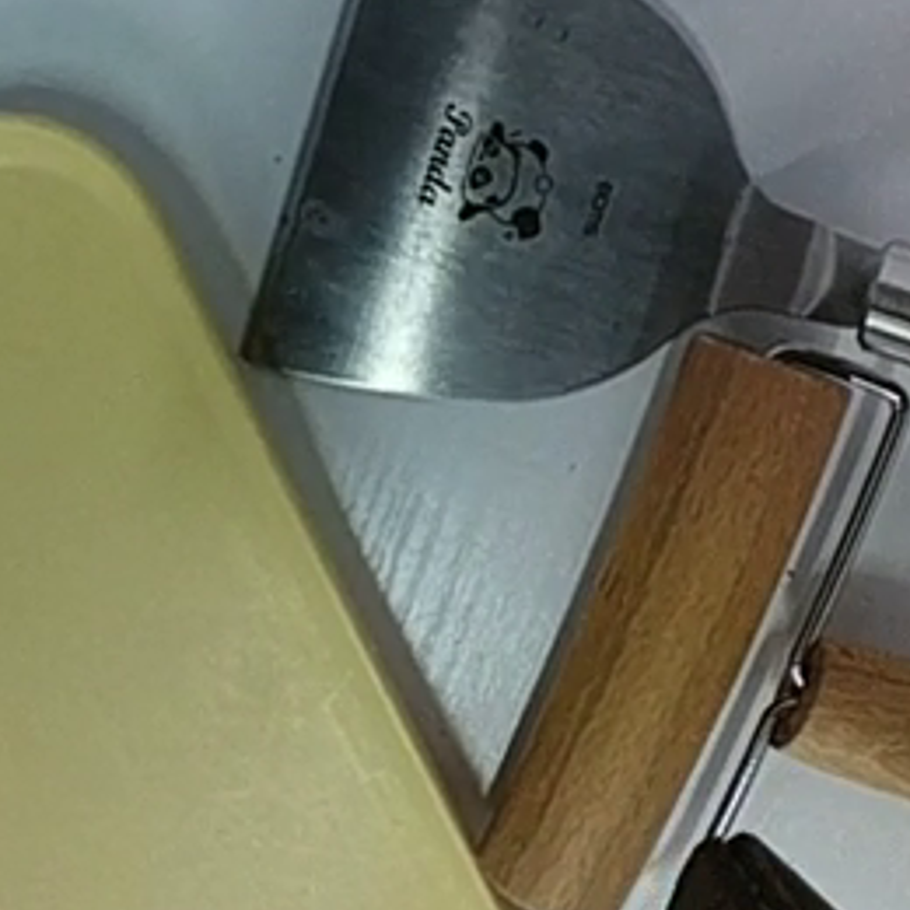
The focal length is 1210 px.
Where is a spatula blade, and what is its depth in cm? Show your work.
Position in the image: (519, 176)
Endpoints: (315, 116), (727, 239)
Size in pixels = sqrt((727 - 315)^2 + (239 - 116)^2) = 430 px
Physical size: about 7.7 cm
Distance = focal length * physical size / size in pixels = 1210 * 7.7 / 430 = 21.7 cm
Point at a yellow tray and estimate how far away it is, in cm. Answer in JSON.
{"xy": [124, 771], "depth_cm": 22.9}
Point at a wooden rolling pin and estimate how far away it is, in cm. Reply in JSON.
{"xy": [607, 754], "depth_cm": 18.9}
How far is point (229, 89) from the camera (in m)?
0.22
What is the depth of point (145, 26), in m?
0.22
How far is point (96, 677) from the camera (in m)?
0.23
